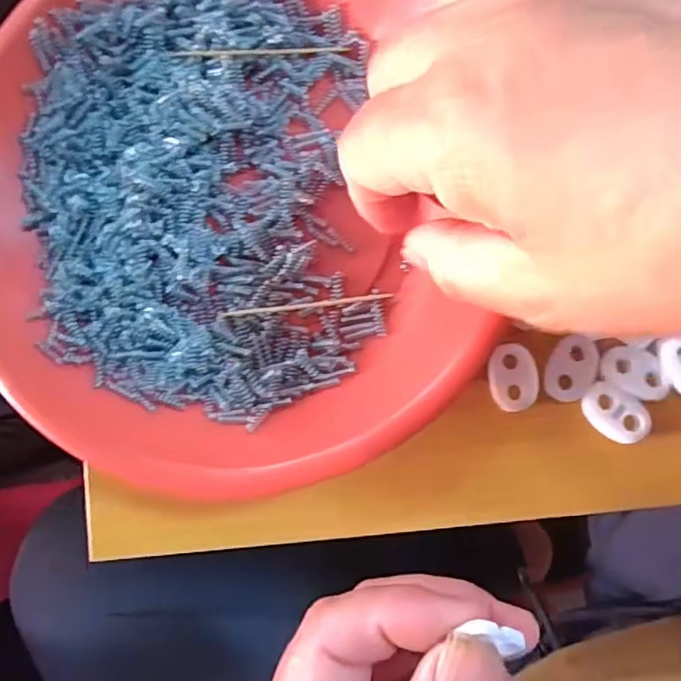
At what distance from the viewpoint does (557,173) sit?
0.332 ft

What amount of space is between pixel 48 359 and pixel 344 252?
0.106 meters

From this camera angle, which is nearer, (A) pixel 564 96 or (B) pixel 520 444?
(A) pixel 564 96

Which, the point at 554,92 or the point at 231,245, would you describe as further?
the point at 231,245

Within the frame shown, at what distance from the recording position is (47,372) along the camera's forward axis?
0.196 m

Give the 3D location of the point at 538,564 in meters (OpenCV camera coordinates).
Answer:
(0.182, 0.205, 0.544)

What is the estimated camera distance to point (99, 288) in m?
0.206

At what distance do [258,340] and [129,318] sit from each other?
0.151ft

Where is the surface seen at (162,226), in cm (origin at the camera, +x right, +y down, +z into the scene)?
(-6.2, -4.0, 20.7)

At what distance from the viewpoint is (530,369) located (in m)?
0.198

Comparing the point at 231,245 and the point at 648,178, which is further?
the point at 231,245

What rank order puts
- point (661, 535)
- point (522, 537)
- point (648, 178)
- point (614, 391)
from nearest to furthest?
point (648, 178) → point (614, 391) → point (661, 535) → point (522, 537)

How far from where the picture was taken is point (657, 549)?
0.960 ft

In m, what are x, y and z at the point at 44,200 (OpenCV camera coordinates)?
(-0.103, -0.049, 0.208)

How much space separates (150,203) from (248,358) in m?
0.065

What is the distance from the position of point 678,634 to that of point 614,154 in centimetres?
23.9

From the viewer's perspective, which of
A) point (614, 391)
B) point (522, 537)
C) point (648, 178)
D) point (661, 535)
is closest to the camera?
point (648, 178)

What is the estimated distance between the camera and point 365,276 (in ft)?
0.678

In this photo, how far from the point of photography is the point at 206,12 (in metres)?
0.209

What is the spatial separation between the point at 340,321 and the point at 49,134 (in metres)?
0.123

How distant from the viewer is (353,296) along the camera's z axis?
0.207 meters

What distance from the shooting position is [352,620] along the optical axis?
0.145 meters

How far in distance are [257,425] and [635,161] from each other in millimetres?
135
